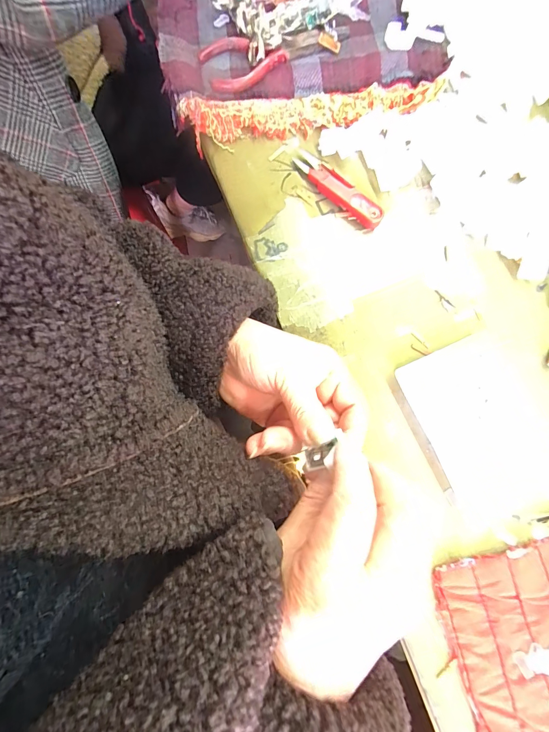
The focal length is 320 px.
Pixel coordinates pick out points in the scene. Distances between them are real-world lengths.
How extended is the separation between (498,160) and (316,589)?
41.1 centimetres

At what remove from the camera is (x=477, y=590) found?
25.3 centimetres

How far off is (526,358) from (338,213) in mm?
221

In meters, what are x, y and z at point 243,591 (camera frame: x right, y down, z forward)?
(-0.013, 0.091, 0.130)

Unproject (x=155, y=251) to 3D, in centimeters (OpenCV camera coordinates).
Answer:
(-8.6, -8.3, 23.1)

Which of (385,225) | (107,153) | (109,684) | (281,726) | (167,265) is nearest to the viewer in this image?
(109,684)

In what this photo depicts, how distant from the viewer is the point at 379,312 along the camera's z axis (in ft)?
0.988

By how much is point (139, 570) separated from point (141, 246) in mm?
206

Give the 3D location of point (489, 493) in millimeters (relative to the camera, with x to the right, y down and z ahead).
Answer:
(184, 109, 274)

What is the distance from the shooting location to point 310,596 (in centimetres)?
12.8

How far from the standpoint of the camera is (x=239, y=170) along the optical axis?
0.325 m

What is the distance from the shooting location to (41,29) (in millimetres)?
310

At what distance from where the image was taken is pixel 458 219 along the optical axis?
314 millimetres

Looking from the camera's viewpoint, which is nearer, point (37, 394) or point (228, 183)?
point (37, 394)

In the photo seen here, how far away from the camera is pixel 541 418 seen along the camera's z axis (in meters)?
0.284

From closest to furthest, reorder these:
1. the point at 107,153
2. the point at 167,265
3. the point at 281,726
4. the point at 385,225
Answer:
the point at 281,726
the point at 167,265
the point at 385,225
the point at 107,153

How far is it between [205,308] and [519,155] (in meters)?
0.367

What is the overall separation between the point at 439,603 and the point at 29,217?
13.92 inches

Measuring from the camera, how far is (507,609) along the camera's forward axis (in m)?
0.250

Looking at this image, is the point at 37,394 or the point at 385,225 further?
the point at 385,225

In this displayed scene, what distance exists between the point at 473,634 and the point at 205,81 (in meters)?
0.539

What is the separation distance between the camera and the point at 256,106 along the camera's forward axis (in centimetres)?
31.9

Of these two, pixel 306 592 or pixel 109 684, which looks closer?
pixel 109 684
